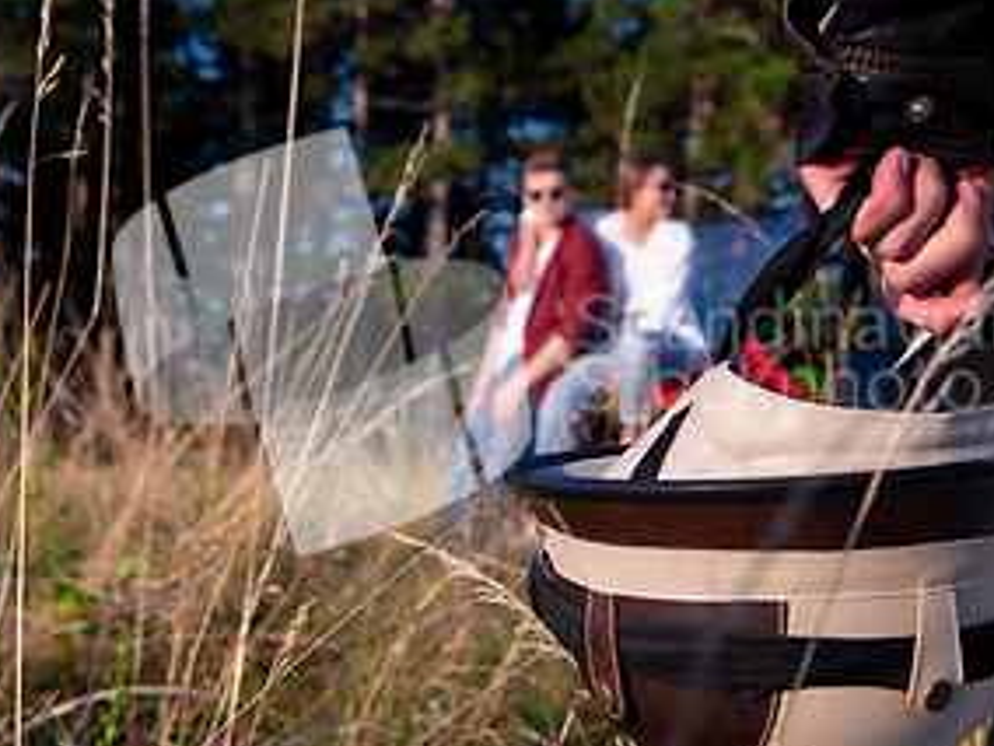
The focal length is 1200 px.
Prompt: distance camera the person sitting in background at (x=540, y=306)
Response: The camera is separated from the person sitting in background at (x=540, y=306) by 314 cm.

